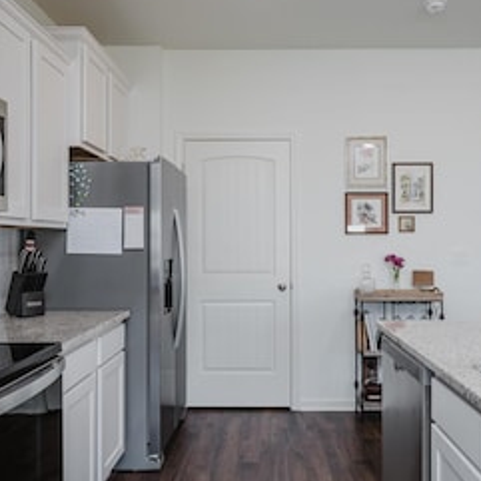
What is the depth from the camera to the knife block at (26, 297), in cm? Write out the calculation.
Edge pixels: (26, 272), (26, 317)
Actual span parallel to the image plane: about 22.7 cm
Span in the image = 317 - 272 = 45 px
Focal length: about 530 px
Distance = focal length * actual span / span in the image = 530 * 22.7 / 45 = 267.4 cm
